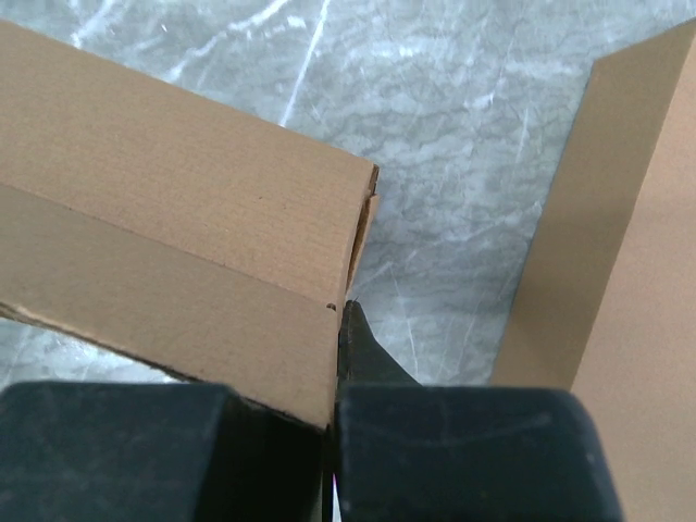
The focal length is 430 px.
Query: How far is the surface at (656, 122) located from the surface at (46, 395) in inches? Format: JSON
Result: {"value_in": 8.6}
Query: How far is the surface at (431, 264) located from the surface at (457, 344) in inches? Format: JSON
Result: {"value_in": 1.9}
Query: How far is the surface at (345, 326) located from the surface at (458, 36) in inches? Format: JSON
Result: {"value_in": 7.2}
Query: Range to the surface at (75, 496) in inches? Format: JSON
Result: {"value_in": 1.1}
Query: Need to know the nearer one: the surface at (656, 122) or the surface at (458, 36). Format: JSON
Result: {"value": "surface at (656, 122)"}
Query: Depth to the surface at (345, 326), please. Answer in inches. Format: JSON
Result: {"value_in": 4.5}
